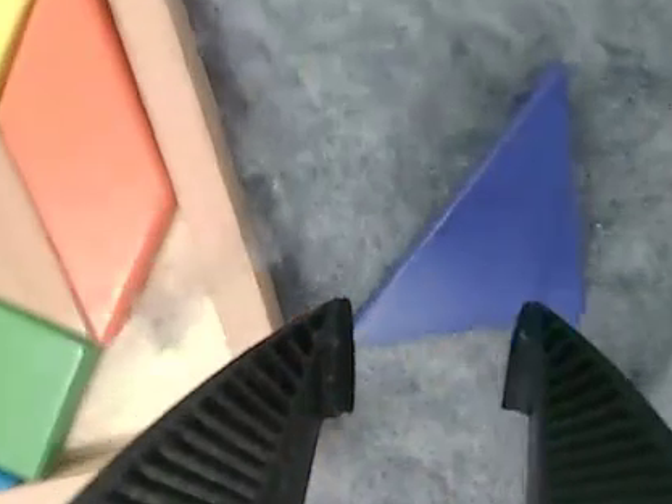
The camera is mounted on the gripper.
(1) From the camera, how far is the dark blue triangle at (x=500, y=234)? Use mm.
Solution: Looks like 138 mm.
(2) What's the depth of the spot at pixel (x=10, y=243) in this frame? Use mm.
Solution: 146 mm, roughly.
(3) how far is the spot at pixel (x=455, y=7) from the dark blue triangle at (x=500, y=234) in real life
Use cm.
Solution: Best guess: 4.3 cm.
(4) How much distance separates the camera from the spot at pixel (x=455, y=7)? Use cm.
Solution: Somewhere near 13.2 cm.
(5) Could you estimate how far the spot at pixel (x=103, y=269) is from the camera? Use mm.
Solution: It's about 145 mm away.
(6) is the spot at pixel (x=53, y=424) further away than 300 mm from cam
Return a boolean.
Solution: false
